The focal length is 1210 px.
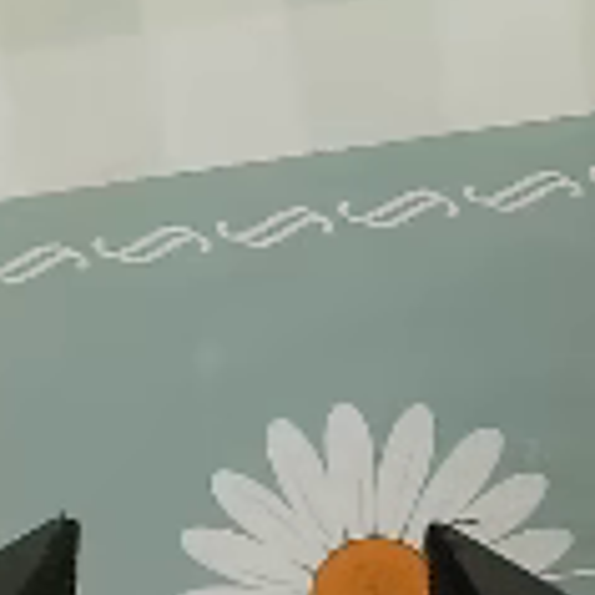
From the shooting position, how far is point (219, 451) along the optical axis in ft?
1.14

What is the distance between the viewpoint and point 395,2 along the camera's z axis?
0.33m

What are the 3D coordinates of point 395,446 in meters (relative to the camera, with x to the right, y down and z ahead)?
(0.028, 0.043, 0.350)

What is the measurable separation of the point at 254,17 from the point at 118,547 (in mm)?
156

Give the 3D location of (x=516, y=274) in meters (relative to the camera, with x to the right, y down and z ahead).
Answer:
(0.062, -0.006, 0.345)

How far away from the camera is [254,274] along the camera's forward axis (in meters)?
0.34

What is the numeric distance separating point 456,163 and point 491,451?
3.28 inches

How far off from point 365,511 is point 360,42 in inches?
5.24

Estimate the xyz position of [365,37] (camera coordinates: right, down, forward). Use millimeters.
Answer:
(18, -70, 335)

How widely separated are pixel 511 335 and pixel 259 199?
8.1 cm

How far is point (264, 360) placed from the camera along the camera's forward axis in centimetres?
34.6

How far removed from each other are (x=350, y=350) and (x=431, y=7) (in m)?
0.10

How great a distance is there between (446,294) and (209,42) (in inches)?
3.77

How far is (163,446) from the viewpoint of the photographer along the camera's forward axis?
0.35 metres

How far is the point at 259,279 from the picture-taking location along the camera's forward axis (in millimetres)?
343

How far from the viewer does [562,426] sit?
1.152ft

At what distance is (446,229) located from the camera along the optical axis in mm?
343

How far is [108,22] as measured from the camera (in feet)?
1.09
